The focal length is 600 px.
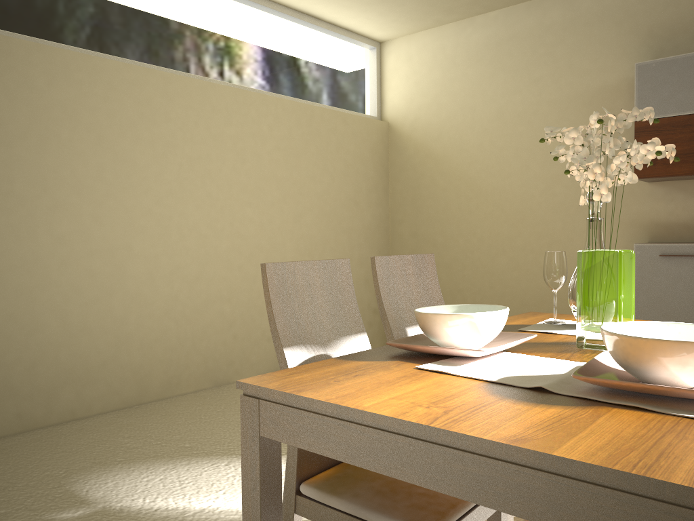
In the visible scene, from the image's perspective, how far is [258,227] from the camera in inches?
184

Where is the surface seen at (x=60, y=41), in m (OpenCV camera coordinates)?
(-1.73, -1.32, 3.63)

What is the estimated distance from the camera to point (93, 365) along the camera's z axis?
12.1 ft

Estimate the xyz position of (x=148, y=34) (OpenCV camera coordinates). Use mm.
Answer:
(-1340, -1528, 4063)

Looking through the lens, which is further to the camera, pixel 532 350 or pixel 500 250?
pixel 500 250

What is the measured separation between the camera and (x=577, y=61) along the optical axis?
4.68 metres

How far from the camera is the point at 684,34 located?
419cm

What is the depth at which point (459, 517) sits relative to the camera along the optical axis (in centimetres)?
135

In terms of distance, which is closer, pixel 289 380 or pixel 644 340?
pixel 644 340

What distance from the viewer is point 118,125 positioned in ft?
12.4

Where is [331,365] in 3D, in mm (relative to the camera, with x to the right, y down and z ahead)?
(-36, 238, 1360)

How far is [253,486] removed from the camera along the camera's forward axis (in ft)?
3.98

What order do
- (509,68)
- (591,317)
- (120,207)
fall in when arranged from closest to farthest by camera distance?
(591,317) < (120,207) < (509,68)

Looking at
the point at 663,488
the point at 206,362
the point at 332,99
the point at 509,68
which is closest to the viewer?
the point at 663,488

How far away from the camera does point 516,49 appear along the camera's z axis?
197 inches

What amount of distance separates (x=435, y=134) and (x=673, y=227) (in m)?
2.18

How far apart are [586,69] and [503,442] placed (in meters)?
4.47

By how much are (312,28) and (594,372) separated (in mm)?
4732

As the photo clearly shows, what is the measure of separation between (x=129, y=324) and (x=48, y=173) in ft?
3.44

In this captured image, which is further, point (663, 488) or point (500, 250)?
point (500, 250)

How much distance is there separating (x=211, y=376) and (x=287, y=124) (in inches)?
81.5

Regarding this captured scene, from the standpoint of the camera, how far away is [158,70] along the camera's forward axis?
13.5 feet

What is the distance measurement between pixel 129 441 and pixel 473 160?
3601 millimetres
